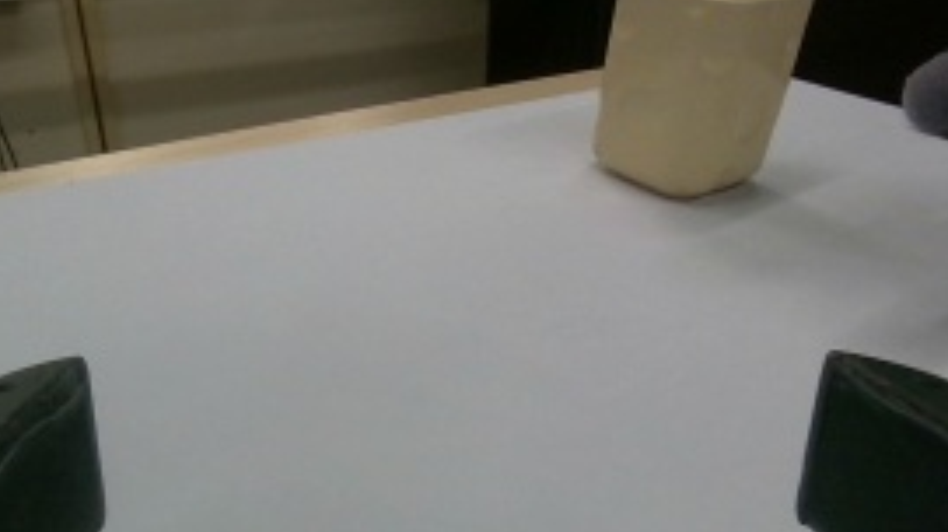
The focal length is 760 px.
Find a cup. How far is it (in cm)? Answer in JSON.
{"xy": [701, 50], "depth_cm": 38.5}
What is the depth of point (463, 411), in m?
0.28
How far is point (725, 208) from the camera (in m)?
0.43
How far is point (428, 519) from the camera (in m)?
0.23
